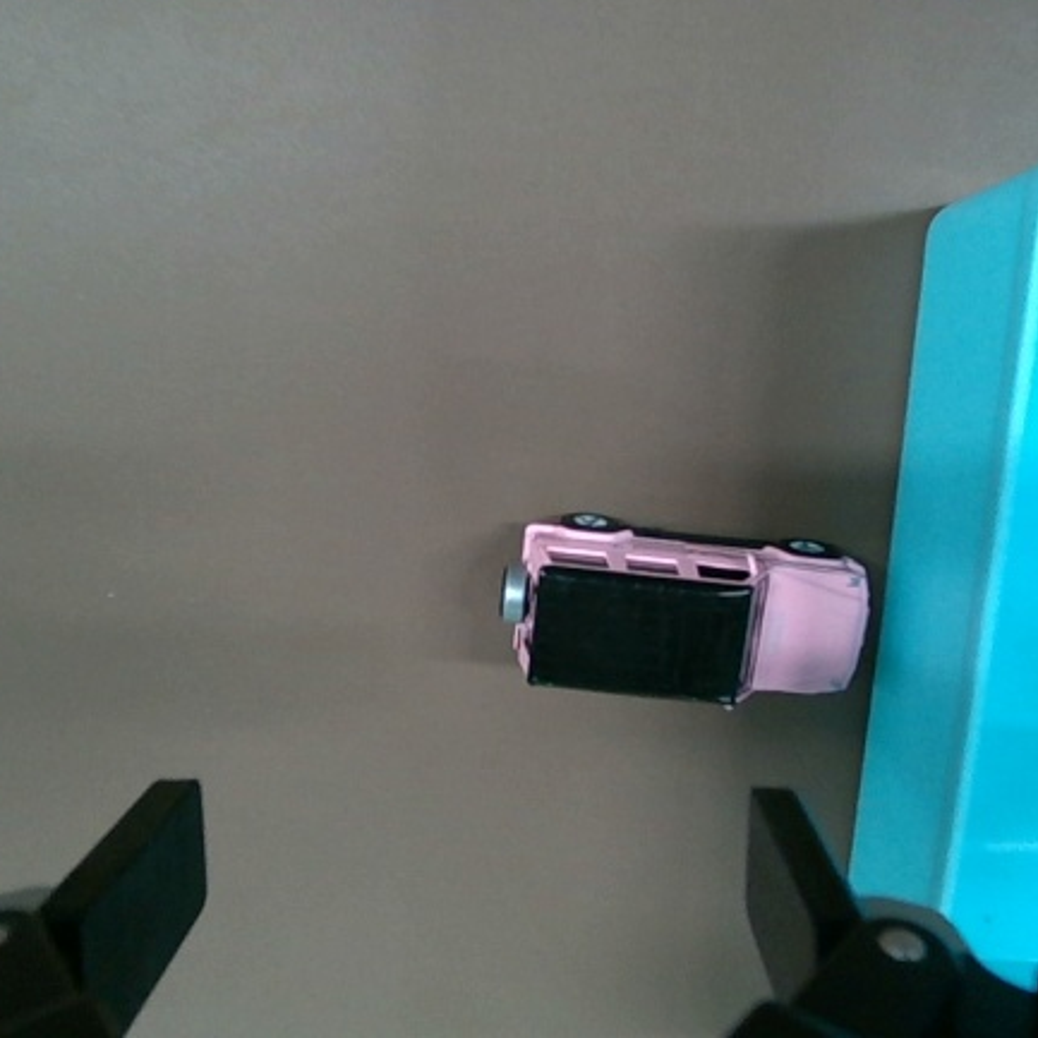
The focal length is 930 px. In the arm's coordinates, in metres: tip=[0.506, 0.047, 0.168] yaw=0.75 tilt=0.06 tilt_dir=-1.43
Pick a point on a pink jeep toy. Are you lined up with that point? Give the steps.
Pink jeep toy: at (684, 619)
Spot straight below the gripper: (520, 596)
Gap right in the image ≈ 0.049 m
Gap up in the image ≈ -0.005 m
Image right, in the arm's axes = (cos(yaw), sin(yaw)) = (cos(0.75), sin(0.75)) = (0.732, 0.682)
Image up, in the arm's axes = (-sin(yaw), cos(yaw)) = (-0.682, 0.732)
Move = gap right * image right + gap up * image up = 0.049 * (0.732, 0.682) + (-0.005) * (-0.682, 0.732) = (0.039, 0.030) m
New position = tip + move = (0.506, 0.047) + (0.039, 0.030) = (0.545, 0.077) m
Length of the move = sqrt(0.039^2 + 0.030^2) = 0.049 m
Lined up (within 0.02 m)? 0.049 >= 0.02, so no
